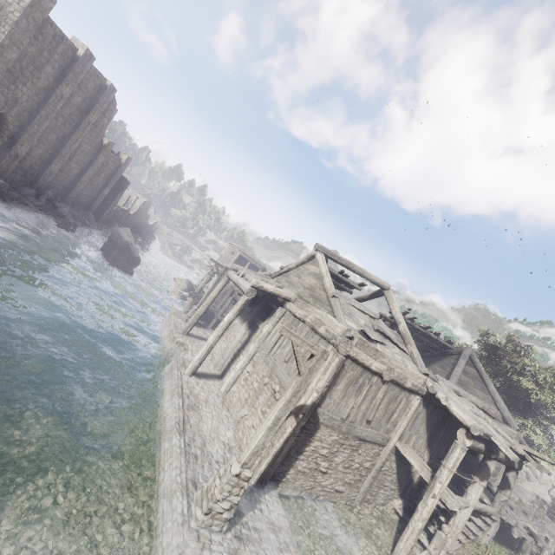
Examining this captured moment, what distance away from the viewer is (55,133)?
24531mm

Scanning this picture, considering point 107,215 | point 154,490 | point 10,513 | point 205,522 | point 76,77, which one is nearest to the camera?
point 10,513

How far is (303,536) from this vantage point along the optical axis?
8.84 metres

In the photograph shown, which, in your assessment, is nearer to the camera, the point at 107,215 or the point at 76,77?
the point at 76,77

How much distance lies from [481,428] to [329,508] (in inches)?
249

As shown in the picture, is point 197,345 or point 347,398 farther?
point 197,345

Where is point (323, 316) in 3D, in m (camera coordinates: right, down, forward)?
(1.88, 1.57, 11.27)

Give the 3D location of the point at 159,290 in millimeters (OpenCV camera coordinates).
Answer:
(-13173, 1410, 31109)

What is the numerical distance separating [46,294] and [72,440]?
964 cm

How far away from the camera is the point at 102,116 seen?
2825 centimetres

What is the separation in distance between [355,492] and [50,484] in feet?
34.5

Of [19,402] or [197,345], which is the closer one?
[19,402]

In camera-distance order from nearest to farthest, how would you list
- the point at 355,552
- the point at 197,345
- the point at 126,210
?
1. the point at 355,552
2. the point at 197,345
3. the point at 126,210

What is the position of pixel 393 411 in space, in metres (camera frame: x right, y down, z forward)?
(4.73, 5.47, 11.33)

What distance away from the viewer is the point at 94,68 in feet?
78.6

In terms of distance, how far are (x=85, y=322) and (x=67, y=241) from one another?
48.2 feet

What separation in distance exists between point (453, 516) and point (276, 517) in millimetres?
7402

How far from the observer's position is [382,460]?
11.5 meters

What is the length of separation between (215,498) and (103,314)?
13404 mm

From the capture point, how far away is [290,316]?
13.2 m

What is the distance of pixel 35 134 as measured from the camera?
22.6 metres

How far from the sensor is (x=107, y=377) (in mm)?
11094

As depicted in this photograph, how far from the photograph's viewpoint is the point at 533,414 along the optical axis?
67.5 ft
